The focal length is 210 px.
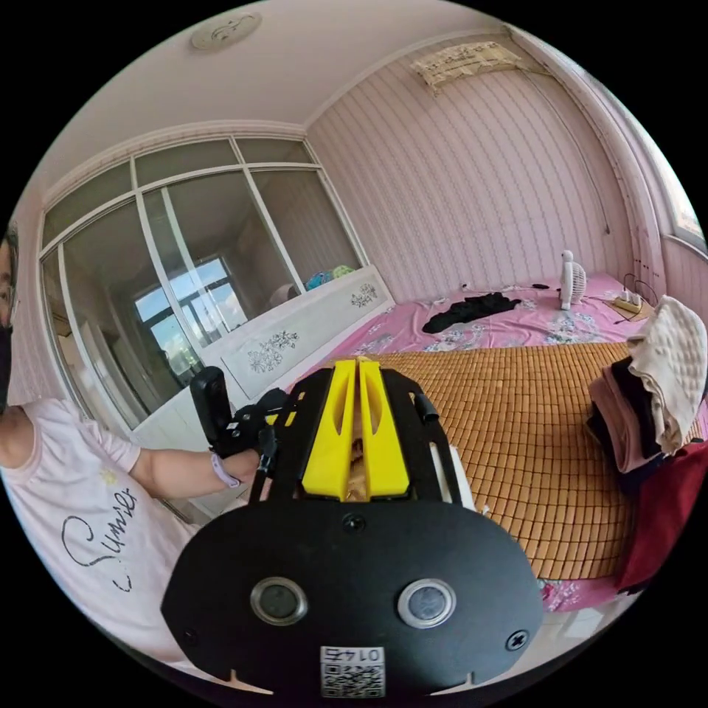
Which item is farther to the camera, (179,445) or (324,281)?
(324,281)

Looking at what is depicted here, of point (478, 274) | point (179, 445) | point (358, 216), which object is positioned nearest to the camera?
point (179, 445)

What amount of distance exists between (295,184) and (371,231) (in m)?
1.20

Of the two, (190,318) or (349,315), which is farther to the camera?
(349,315)

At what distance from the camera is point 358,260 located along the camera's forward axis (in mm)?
2333

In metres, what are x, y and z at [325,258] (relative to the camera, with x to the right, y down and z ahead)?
(-0.368, -1.351, 2.518)

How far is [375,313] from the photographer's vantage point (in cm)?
228.3

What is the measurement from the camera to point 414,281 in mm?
2196

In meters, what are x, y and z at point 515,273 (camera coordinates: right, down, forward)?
(1.503, -0.813, 1.461)

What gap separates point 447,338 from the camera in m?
1.22

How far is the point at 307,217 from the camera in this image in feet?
7.38

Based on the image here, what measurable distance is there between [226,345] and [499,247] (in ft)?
7.97

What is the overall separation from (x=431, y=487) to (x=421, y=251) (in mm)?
2341

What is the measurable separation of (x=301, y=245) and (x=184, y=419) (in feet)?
8.27

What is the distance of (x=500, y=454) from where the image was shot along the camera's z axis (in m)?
0.47

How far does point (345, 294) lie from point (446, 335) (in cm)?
115.6

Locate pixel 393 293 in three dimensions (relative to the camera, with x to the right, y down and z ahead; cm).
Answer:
(49.7, -84.7, 246.6)

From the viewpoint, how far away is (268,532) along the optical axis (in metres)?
0.04

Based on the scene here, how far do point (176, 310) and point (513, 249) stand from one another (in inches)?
107.90

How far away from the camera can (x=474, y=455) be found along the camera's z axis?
0.51 meters

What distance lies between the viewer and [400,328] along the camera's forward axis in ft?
5.69

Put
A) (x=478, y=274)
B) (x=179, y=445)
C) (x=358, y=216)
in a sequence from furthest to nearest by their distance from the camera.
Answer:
1. (x=358, y=216)
2. (x=478, y=274)
3. (x=179, y=445)

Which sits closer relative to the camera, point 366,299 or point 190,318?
point 190,318
